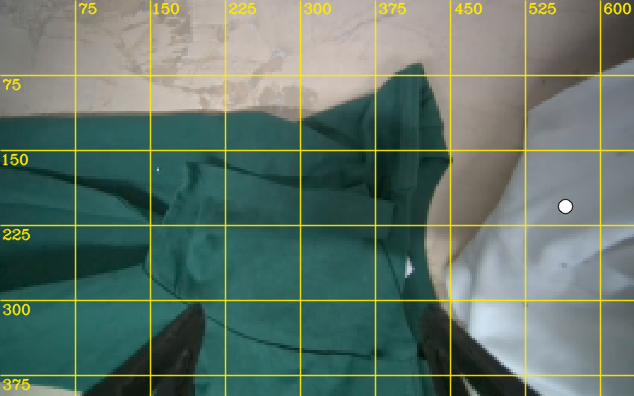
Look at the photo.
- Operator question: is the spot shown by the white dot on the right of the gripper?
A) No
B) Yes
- B
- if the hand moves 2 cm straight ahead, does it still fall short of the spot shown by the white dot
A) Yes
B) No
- A
